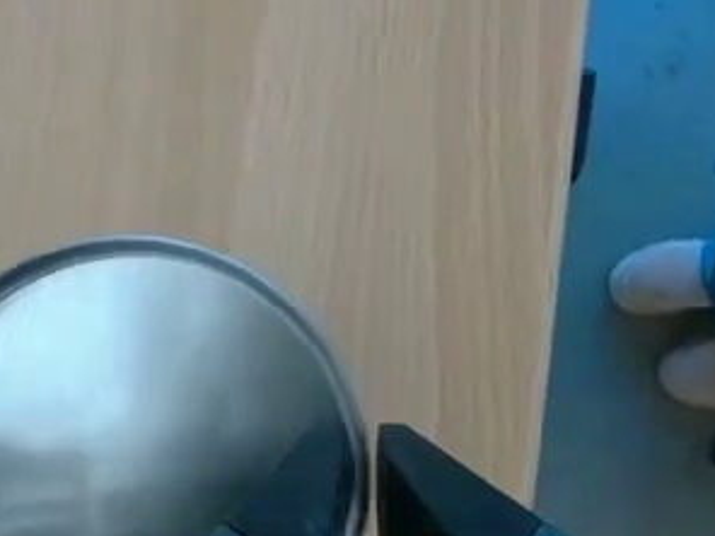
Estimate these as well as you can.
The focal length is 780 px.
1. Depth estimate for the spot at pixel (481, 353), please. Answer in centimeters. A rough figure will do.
21 centimeters
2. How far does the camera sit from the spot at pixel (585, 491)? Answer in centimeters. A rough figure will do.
118 centimeters
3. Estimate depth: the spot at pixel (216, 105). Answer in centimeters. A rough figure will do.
21 centimeters
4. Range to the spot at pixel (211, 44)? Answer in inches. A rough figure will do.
8 inches
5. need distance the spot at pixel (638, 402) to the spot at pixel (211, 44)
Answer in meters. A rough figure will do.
1.12 meters
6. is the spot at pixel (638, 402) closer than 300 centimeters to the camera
Yep
